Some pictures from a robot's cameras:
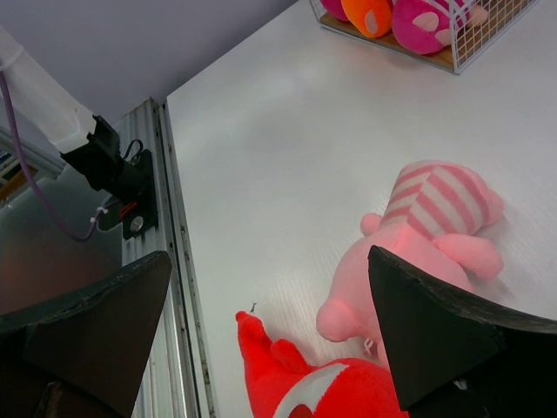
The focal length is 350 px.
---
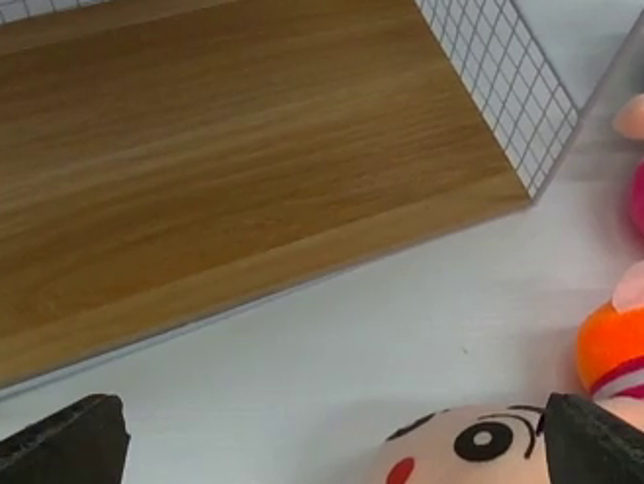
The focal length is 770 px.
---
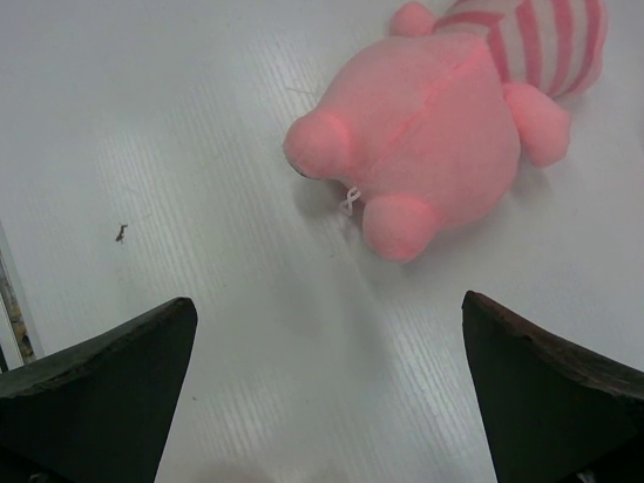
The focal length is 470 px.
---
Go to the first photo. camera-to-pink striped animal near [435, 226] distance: 28.7cm
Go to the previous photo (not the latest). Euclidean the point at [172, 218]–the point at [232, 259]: 3.5cm
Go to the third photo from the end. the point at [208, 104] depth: 67.5cm
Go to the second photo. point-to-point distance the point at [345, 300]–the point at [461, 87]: 14.1cm
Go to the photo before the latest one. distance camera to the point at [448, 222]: 38.4cm
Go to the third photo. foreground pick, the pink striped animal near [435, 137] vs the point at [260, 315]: The pink striped animal near [435, 137]
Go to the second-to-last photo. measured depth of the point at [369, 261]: 38.1cm
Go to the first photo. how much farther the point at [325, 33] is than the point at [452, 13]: 22.6cm
